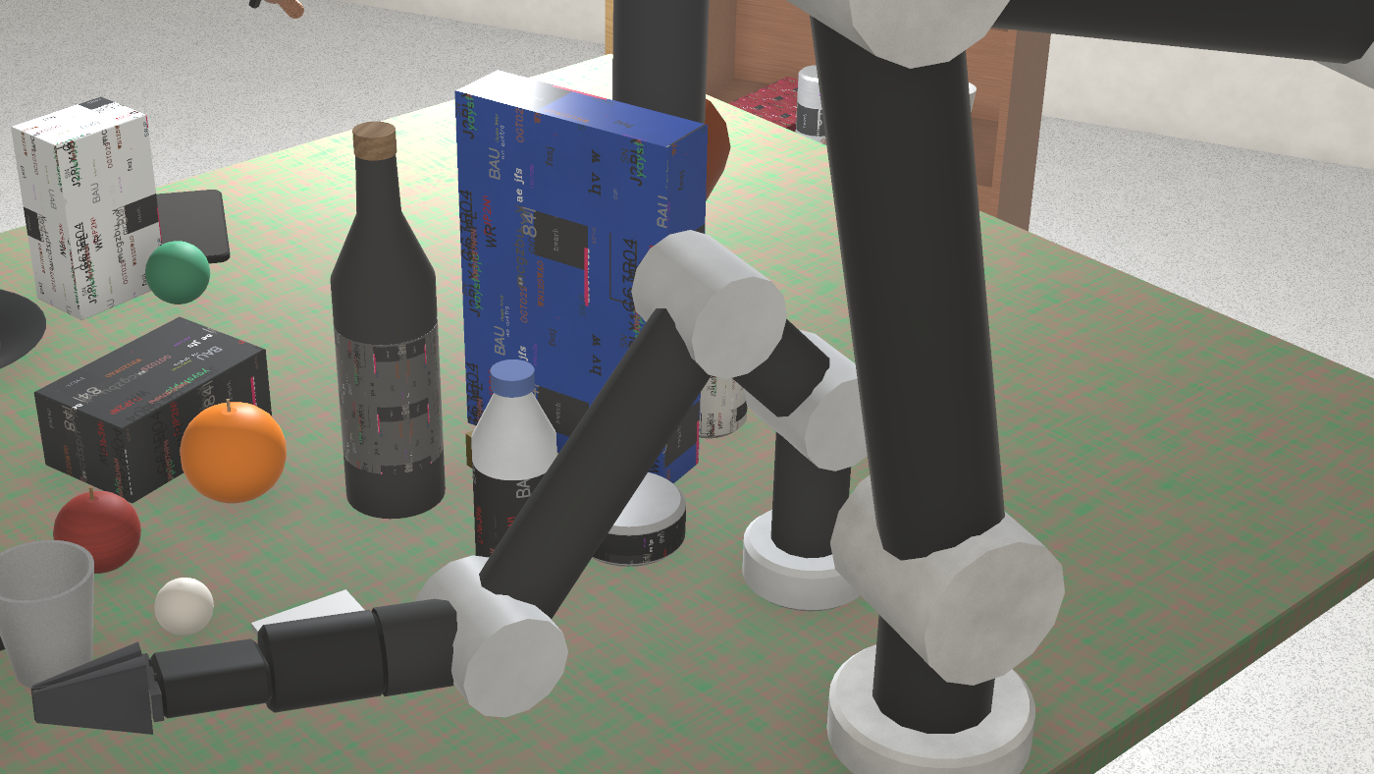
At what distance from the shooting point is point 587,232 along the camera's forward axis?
1502 millimetres

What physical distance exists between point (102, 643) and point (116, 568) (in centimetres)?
7.9

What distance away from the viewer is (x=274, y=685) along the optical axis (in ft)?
3.952

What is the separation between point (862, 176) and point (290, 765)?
1.774 feet

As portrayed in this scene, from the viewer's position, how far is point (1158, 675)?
1.387m

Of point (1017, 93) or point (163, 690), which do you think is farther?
point (1017, 93)

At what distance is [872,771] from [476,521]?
1.121ft

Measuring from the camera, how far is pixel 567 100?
150.2 centimetres

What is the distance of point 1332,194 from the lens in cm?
370.7

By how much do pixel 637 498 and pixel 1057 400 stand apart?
0.414 meters

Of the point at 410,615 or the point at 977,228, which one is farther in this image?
the point at 410,615

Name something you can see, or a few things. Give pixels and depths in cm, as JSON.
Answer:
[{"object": "bottle", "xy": [387, 345], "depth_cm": 146.1}, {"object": "box", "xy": [144, 405], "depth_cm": 154.2}]

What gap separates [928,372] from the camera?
112.6cm

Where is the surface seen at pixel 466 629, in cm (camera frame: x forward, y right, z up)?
(123.5, -13.4, -14.7)

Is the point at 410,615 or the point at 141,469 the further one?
the point at 141,469

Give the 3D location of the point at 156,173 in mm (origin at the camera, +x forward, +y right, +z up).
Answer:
(3685, -965, 388)

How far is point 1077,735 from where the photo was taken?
133.0 cm

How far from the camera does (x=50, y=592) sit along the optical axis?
4.507 ft
